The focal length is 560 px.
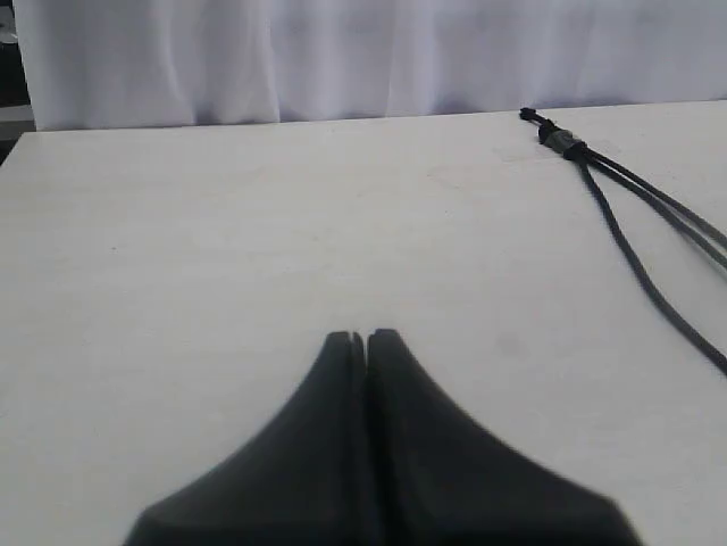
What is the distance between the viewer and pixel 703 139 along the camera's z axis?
0.647m

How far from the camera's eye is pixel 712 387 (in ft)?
1.131

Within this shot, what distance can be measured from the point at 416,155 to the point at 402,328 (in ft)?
0.881

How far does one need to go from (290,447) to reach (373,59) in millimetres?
612

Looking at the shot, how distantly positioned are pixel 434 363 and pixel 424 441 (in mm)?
288

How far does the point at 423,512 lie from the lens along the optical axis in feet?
0.177

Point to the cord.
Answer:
(629, 243)

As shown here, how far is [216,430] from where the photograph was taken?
12.23 inches

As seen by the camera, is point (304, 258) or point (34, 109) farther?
point (34, 109)

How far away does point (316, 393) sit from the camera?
88 mm

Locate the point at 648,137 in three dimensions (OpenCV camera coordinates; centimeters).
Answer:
(32.8, -12.7, 64.7)

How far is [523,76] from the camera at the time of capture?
26.93 inches

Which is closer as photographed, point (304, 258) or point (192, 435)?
point (192, 435)

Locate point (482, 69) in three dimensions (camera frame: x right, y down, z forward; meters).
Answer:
(0.144, -0.211, 0.668)

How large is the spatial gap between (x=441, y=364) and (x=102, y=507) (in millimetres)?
200

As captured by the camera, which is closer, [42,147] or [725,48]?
[42,147]

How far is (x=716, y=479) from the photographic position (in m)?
0.292

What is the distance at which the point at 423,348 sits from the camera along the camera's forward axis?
14.35 inches
